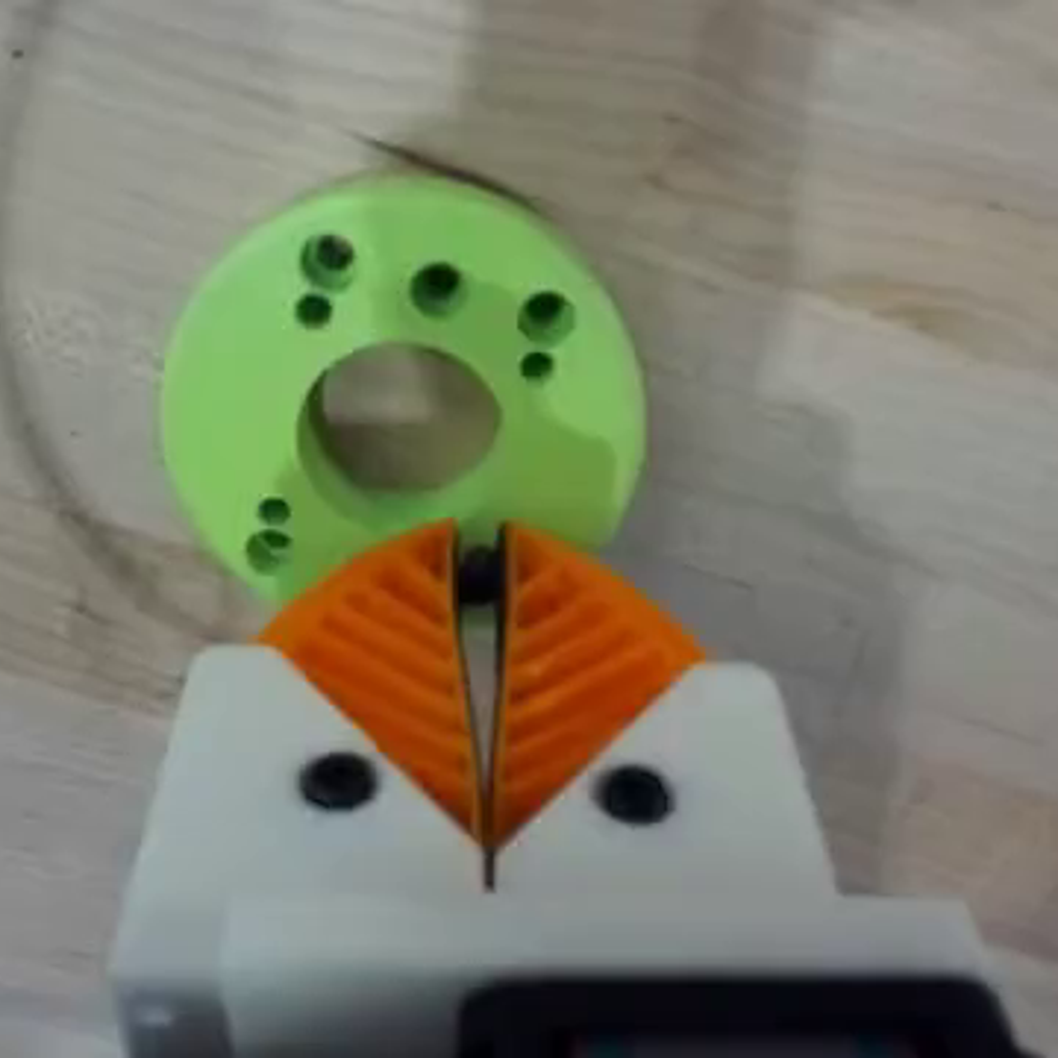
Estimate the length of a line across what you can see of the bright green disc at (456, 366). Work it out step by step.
Actual size ≈ 8.5 cm
Opposite edges: (161, 416), (628, 337)
Apparent size = sqrt((628 - 161)^2 + (416 - 337)^2) = 474 px
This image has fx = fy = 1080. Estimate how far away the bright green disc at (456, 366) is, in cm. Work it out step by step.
Distance from the camera = focal length * actual size / apparent size = 1080 * 8.5 / 474 = 19.4 cm
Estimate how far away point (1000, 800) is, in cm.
25.5
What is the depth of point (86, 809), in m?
0.259
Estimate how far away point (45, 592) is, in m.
0.233
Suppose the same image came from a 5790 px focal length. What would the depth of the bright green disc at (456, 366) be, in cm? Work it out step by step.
Distance from the camera = focal length * actual size / apparent size = 5790 * 8.5 / 474 = 103.8 cm
